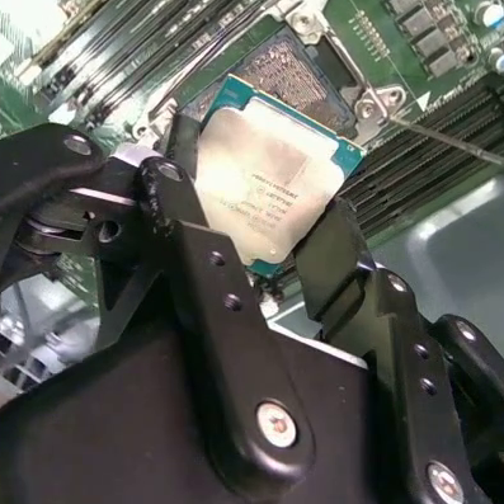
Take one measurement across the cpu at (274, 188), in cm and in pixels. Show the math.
Physical size ≈ 4.2 cm
Endpoints: (198, 145), (320, 215)
Apparent size = sqrt((320 - 198)^2 + (215 - 145)^2) = 141 px
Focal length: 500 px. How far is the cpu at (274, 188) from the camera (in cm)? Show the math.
Depth = focal length * physical size / apparent size = 500 * 4.2 / 141 = 14.9 cm
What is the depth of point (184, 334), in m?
0.075
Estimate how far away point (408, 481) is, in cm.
6.5
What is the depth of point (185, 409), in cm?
6.6
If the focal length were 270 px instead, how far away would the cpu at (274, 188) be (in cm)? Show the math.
Depth = focal length * physical size / apparent size = 270 * 4.2 / 141 = 8.0 cm
